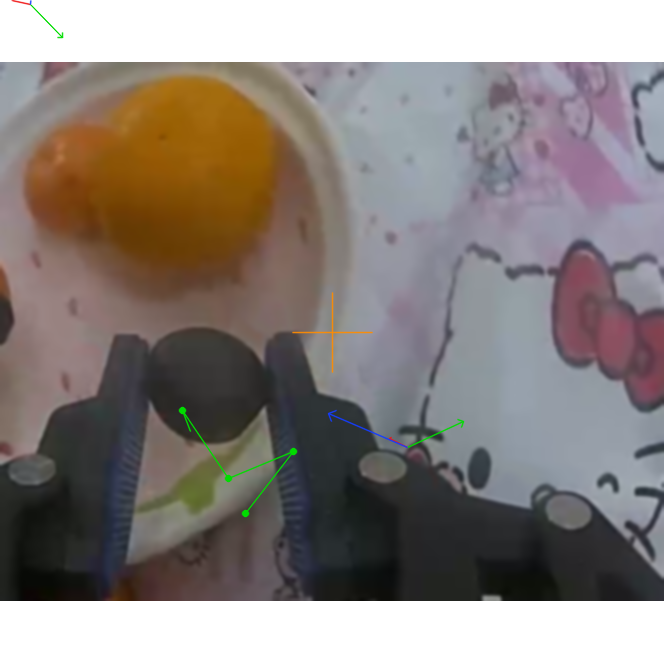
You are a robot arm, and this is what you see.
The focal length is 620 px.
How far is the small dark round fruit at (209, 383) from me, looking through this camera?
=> The camera depth at the small dark round fruit at (209, 383) is 12 centimetres.
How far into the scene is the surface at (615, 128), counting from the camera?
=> The surface at (615, 128) lies at roughly 16 centimetres from the camera.
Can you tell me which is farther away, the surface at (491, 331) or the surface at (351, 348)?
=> Of the pair the surface at (491, 331) and the surface at (351, 348), the one farther out is the surface at (351, 348).
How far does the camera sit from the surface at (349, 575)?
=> The surface at (349, 575) appears at a camera distance of 7 centimetres.
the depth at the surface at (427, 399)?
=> The camera sees the surface at (427, 399) at a depth of 16 centimetres.
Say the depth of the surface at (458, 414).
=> The camera is separated from the surface at (458, 414) by 16 centimetres.
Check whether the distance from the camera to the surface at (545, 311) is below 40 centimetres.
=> yes
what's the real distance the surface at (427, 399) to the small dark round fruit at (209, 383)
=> From the surface at (427, 399) to the small dark round fruit at (209, 383) it is 7 centimetres.
